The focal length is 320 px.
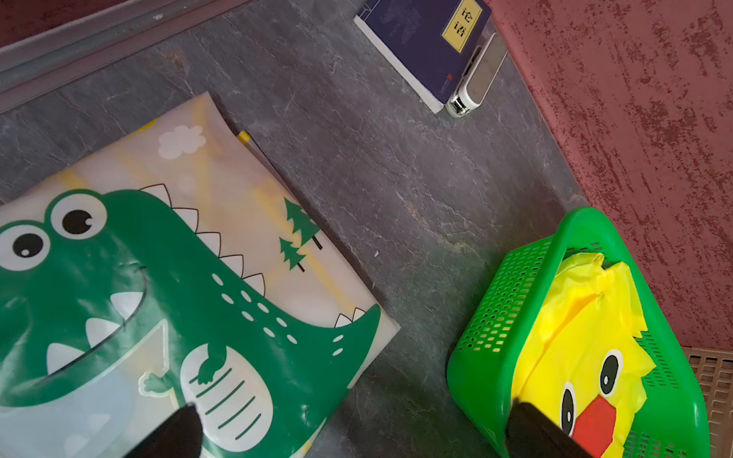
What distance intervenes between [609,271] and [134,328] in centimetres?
44.9

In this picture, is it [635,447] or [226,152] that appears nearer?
[226,152]

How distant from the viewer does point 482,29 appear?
434mm

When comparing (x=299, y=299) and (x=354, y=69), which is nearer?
(x=299, y=299)

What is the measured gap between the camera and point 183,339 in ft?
0.597

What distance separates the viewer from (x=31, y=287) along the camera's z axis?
0.151 metres

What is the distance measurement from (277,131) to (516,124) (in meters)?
0.356

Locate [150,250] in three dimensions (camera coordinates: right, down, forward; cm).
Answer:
(-12.5, 1.2, 17.9)

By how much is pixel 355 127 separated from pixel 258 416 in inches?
9.81

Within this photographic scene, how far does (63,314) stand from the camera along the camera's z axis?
6.14 inches

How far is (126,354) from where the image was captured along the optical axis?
0.553ft

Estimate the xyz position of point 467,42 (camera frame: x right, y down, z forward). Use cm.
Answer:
(12.5, -21.8, 41.4)

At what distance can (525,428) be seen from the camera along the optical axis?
8.6 centimetres

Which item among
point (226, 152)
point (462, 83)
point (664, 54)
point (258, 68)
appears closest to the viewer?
point (226, 152)

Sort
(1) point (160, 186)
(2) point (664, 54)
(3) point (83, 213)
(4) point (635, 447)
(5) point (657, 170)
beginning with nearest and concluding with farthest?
1. (3) point (83, 213)
2. (1) point (160, 186)
3. (2) point (664, 54)
4. (4) point (635, 447)
5. (5) point (657, 170)

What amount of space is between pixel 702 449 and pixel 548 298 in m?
0.300

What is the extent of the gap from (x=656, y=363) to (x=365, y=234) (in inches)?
16.66

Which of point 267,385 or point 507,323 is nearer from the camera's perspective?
point 267,385

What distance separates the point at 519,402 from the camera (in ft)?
1.077

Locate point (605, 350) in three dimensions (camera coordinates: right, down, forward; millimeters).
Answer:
(298, 143, 407)

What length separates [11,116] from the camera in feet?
0.626

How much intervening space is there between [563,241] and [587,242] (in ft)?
0.303

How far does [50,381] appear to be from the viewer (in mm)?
151
